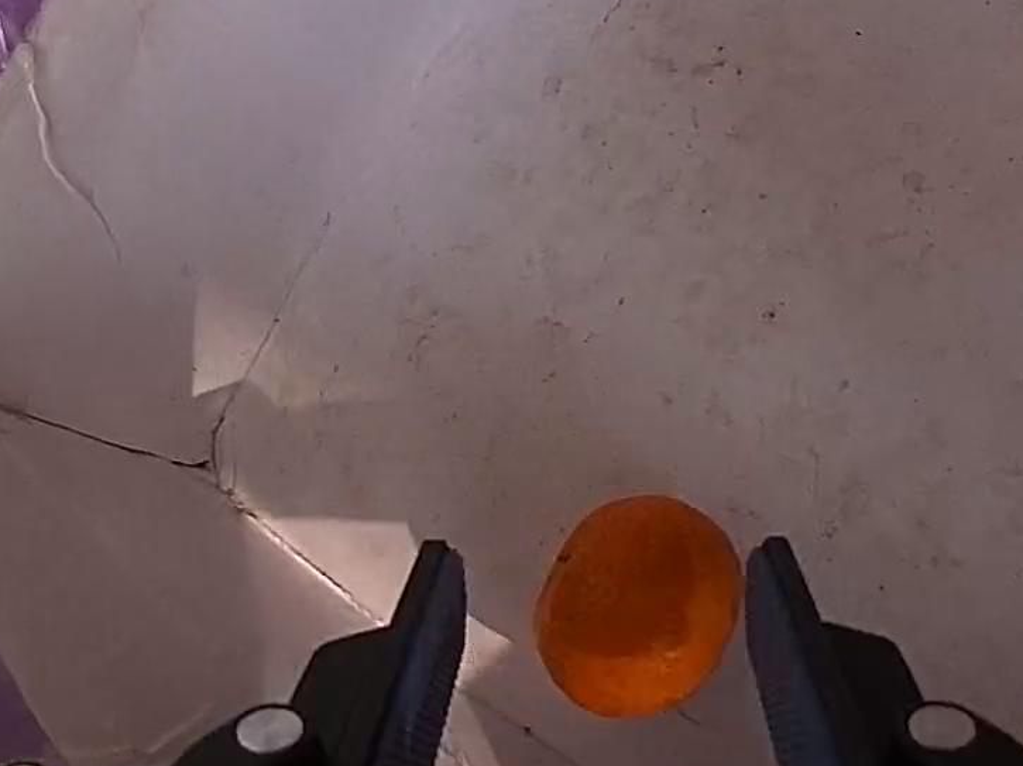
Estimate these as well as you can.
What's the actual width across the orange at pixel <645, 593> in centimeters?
3.2
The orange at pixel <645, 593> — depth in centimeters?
13.5
